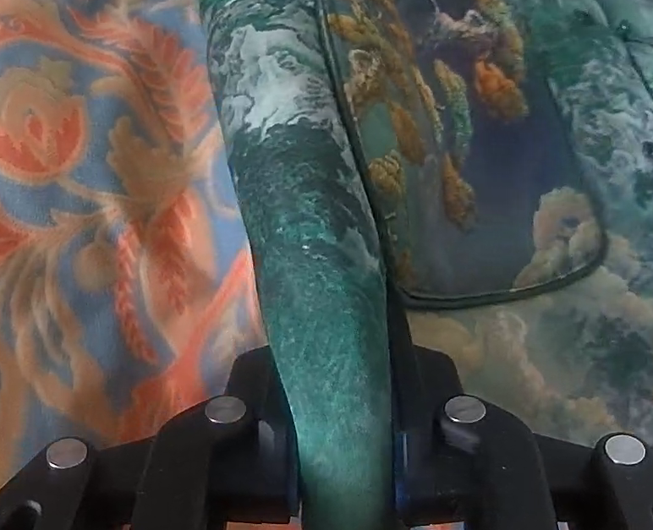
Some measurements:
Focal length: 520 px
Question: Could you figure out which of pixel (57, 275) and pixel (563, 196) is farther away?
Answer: pixel (563, 196)

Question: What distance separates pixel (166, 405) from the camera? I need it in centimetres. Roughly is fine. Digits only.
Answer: 15

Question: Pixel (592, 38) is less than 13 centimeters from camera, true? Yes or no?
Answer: no

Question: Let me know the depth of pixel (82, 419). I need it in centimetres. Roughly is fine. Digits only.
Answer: 14

